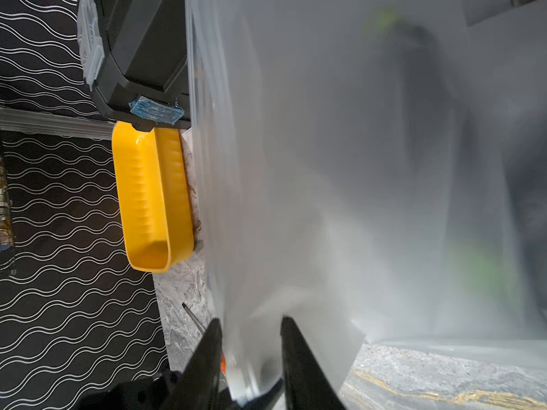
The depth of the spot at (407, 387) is 27 centimeters.
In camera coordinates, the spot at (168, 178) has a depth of 45 centimeters.
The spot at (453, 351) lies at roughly 24 centimeters from the camera.
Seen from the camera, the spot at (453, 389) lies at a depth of 25 centimeters.
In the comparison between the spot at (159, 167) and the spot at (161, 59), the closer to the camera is the spot at (161, 59).
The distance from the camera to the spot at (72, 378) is 52 centimeters.
